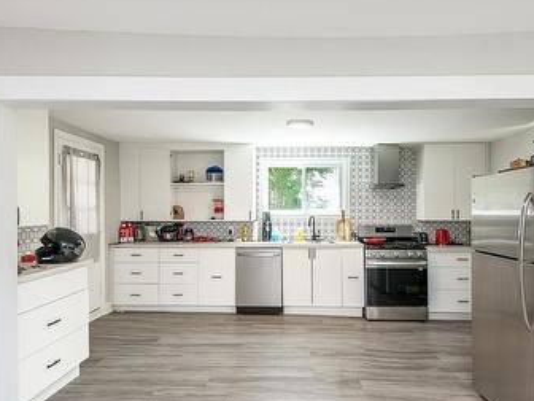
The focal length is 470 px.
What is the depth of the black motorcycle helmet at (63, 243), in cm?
357.8
